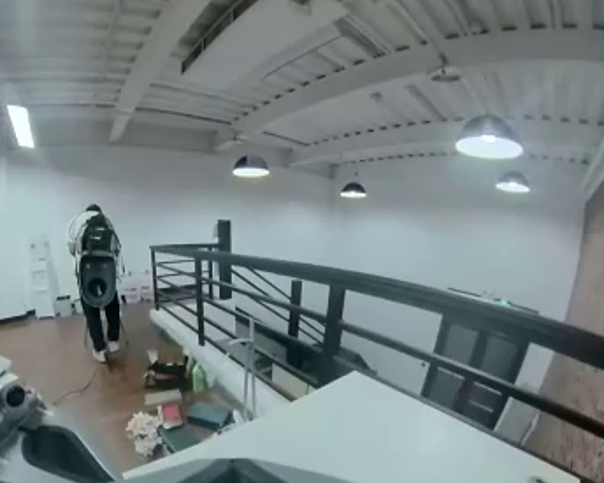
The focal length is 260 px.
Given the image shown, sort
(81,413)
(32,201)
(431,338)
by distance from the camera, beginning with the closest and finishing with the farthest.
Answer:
(81,413) → (32,201) → (431,338)

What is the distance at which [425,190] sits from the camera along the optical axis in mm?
5474

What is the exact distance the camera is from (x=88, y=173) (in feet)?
10.955

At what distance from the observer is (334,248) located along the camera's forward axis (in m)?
6.756

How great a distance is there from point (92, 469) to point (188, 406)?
1710 mm

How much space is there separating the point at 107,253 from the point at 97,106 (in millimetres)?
2623

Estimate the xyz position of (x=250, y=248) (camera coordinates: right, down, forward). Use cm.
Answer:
(-99.3, 11.5, 517.9)

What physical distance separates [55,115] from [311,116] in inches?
148.64

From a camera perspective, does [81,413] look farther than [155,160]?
No

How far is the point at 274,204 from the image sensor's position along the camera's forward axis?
5.656m

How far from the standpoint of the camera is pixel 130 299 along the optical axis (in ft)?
11.686

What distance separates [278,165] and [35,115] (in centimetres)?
438.1

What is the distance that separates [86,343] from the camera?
2054 mm

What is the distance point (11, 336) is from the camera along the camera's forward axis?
1847 millimetres

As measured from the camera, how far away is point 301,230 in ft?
19.850

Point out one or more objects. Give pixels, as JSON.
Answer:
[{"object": "black railing", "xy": [409, 313]}]

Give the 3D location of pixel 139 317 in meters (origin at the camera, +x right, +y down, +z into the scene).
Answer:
(-2.164, 0.922, 3.010)

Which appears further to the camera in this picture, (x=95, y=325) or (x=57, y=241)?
(x=57, y=241)
